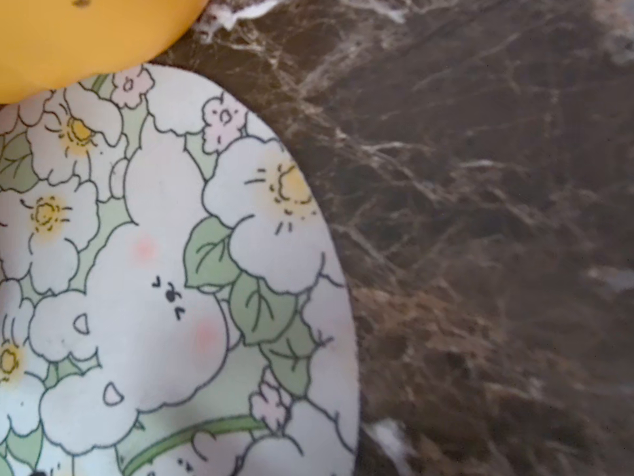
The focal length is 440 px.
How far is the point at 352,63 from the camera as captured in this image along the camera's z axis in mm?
125

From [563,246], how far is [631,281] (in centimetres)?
1.2

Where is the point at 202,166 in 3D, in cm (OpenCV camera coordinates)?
(-3.5, -2.0, 12.8)

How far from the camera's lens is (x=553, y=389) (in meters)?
0.11

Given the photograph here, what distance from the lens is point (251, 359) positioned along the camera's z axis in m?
0.12

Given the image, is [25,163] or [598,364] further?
[25,163]

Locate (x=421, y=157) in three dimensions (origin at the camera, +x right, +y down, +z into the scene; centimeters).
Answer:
(2.4, -1.9, 11.9)

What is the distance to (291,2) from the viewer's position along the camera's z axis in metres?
0.13

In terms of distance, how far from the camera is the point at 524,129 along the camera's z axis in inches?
4.56

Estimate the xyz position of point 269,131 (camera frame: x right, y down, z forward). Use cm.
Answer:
(-1.5, -2.9, 12.6)

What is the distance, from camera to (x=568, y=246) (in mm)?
111

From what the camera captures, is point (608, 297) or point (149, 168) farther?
point (149, 168)

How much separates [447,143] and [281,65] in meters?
0.05

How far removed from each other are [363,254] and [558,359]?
0.04 m

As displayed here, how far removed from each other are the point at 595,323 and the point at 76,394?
0.13 metres

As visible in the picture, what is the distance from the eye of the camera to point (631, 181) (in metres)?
0.11

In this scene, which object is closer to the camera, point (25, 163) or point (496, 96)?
point (496, 96)

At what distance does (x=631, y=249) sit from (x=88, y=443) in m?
0.14

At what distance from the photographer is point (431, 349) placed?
113 mm

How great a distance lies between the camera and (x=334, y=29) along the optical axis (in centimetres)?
12.7
